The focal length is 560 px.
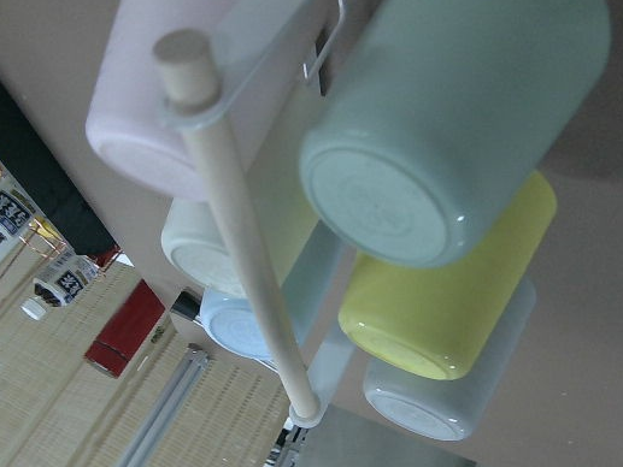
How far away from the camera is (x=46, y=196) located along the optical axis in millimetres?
629

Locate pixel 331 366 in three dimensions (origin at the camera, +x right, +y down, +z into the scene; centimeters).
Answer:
(1.2, 7.9, 32.8)

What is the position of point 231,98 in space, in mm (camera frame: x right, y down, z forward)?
(-20, -34, 141)

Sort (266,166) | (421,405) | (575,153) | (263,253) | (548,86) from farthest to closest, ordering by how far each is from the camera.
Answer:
(575,153) > (421,405) > (266,166) > (263,253) > (548,86)

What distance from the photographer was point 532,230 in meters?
0.223

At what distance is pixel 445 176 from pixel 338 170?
3.1 centimetres

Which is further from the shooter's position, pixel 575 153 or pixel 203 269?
pixel 575 153

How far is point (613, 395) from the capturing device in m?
0.474

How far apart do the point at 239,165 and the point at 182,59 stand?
38 millimetres

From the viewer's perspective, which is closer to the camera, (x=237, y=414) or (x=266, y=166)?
(x=266, y=166)

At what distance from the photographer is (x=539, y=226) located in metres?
0.227

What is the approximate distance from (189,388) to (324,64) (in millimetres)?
727

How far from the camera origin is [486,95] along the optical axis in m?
0.144

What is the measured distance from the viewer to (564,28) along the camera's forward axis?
15.8 cm

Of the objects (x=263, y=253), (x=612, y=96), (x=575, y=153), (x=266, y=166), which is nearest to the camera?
(x=263, y=253)

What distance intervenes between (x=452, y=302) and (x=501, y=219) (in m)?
0.038

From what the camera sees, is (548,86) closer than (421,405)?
Yes

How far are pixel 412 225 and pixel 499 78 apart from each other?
0.145 ft

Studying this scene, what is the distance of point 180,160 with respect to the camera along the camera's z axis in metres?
0.184

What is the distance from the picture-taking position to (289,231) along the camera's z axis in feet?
0.787

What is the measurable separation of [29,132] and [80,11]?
0.742 ft

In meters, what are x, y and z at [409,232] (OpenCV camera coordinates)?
(0.028, 0.000, 0.161)

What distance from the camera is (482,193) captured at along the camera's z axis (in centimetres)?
14.6
